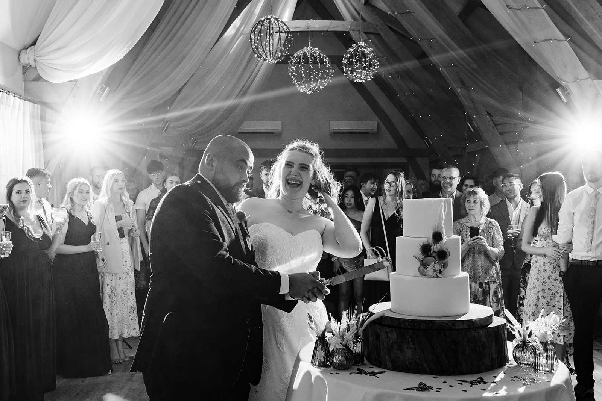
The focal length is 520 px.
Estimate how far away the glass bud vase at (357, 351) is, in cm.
173.0
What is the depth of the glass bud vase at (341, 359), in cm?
168.4
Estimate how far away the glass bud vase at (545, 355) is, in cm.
165.5
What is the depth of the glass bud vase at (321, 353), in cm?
172.8
